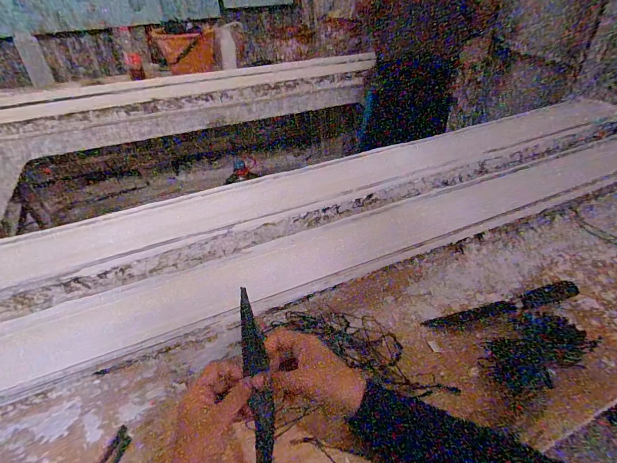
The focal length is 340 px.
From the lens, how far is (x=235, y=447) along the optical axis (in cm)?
39.4

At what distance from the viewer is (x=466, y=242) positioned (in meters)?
0.635

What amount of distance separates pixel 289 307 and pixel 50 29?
220.1 centimetres

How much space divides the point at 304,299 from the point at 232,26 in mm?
1570

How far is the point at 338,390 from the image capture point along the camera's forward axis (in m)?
0.440

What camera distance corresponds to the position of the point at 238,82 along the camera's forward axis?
1393 mm

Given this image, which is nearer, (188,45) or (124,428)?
(124,428)

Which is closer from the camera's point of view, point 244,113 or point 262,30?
point 244,113

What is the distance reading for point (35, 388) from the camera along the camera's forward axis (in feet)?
1.323

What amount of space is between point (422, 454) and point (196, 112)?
1.353m

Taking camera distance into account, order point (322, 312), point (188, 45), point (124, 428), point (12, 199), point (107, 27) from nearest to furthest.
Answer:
point (124, 428) < point (322, 312) < point (12, 199) < point (188, 45) < point (107, 27)

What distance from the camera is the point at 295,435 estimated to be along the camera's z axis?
394 millimetres

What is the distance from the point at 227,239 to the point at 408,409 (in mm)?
393

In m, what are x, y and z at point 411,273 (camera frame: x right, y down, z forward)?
(0.178, 0.072, 0.592)

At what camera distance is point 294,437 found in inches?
15.44

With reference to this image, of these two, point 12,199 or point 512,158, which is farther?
point 12,199

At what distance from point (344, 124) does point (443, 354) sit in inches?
38.72

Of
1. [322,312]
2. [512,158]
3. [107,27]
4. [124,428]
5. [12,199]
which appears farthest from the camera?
[107,27]

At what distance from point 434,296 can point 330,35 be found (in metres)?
1.686

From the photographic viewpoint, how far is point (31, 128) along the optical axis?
3.827ft

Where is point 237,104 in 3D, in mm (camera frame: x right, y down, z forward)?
(-291, -525, 1421)

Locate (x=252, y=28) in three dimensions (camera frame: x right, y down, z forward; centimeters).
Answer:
(-27.0, -98.0, 166.0)

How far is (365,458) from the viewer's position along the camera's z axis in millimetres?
387
